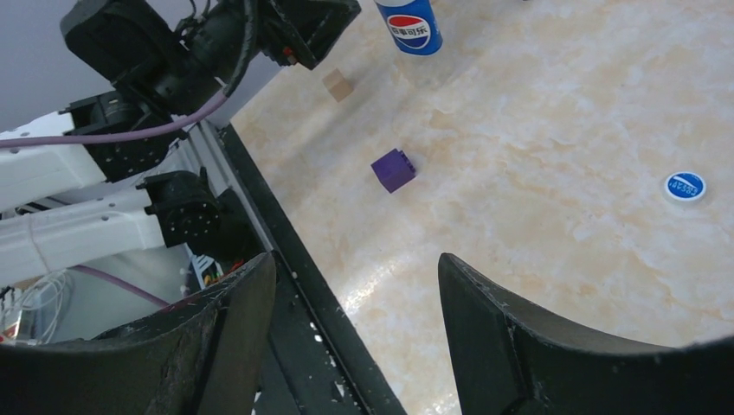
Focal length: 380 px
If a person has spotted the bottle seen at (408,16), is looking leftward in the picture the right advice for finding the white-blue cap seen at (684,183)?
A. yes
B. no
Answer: B
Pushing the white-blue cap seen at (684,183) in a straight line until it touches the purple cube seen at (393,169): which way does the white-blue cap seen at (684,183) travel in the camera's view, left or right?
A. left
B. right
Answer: A
